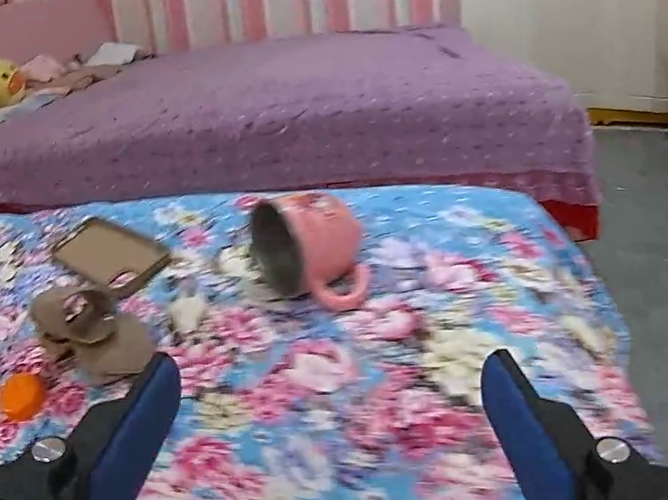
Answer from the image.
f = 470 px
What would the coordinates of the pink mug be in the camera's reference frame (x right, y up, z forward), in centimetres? (-1.7, -0.5, 32.4)
